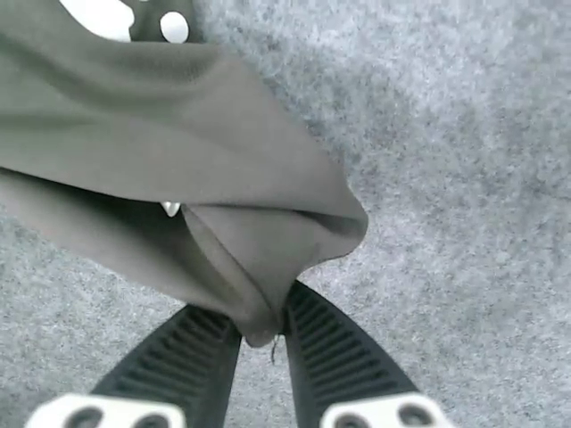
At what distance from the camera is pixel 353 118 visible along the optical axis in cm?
17.4

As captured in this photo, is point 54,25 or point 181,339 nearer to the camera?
point 181,339

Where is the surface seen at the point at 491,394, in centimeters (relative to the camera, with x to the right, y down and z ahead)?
(11.6, 10.6, 23.7)

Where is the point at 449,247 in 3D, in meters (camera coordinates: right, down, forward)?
(0.076, 0.016, 0.199)

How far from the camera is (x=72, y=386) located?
9.04 inches

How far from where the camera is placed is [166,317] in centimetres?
21.3

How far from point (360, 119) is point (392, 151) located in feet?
0.066

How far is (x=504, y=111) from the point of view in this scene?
0.572 ft

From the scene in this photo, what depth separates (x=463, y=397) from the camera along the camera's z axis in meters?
0.237

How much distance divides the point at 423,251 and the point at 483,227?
0.098ft

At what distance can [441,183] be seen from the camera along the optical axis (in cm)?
18.6

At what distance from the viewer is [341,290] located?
0.208m

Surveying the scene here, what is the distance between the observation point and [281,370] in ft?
0.745

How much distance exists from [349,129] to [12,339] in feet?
0.684

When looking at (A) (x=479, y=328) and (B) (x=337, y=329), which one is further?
(A) (x=479, y=328)

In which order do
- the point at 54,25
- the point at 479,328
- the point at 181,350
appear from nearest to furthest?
the point at 181,350, the point at 54,25, the point at 479,328

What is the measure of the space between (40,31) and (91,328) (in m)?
0.147

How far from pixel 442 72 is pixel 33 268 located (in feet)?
0.696

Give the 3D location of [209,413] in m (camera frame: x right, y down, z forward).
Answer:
(-0.017, 0.041, 0.083)

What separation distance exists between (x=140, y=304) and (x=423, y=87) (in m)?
0.172

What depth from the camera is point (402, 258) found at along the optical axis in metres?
0.201

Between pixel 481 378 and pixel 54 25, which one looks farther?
pixel 481 378

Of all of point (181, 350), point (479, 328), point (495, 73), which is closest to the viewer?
point (181, 350)
